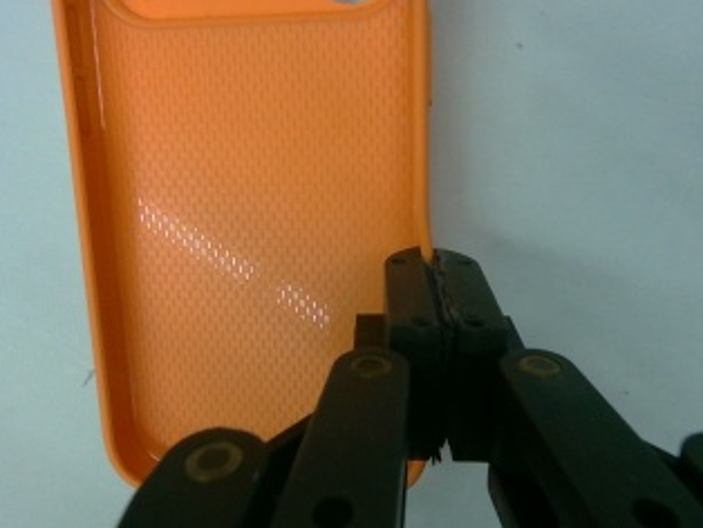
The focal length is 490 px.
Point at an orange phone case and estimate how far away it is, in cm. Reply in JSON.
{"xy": [247, 97], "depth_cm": 8.8}
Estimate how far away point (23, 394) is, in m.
0.137
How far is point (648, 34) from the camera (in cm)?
10.7
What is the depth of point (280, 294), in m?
0.095
